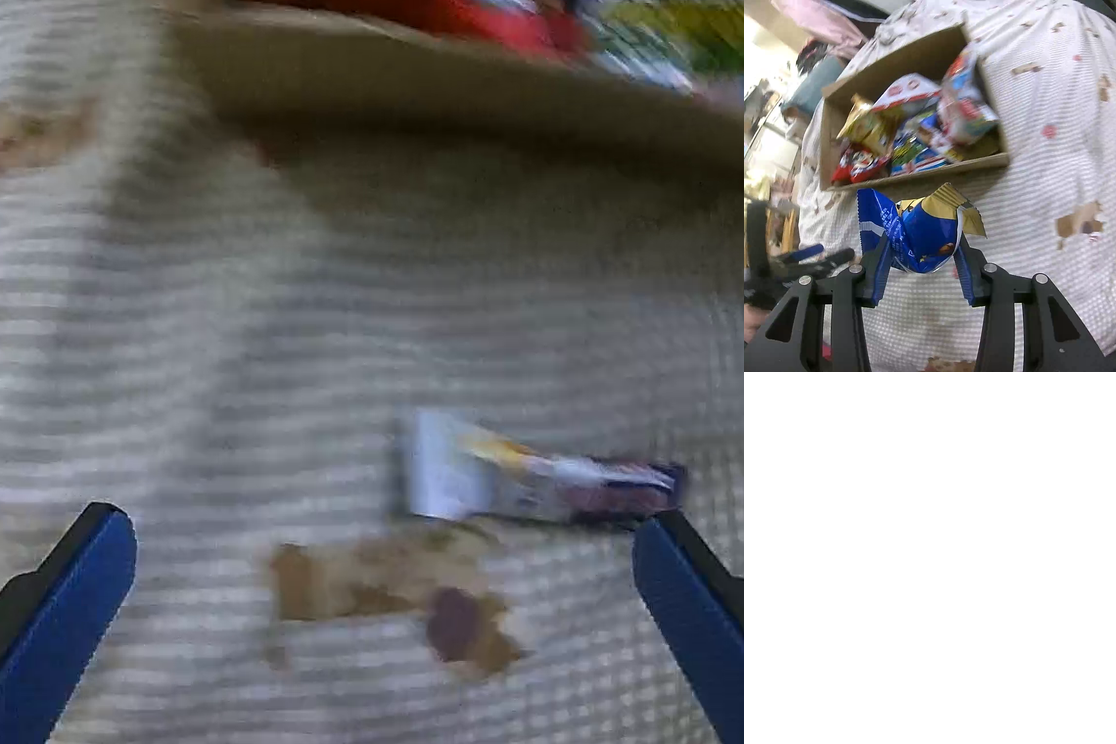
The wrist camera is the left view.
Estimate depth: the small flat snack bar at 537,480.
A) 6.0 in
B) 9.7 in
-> A) 6.0 in
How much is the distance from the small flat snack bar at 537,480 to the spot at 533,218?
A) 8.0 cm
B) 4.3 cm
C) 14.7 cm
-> A) 8.0 cm
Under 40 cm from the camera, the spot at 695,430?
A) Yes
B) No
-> A) Yes
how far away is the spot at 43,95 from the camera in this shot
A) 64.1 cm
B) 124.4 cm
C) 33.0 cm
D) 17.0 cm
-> D) 17.0 cm
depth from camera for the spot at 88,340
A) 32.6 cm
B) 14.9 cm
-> B) 14.9 cm
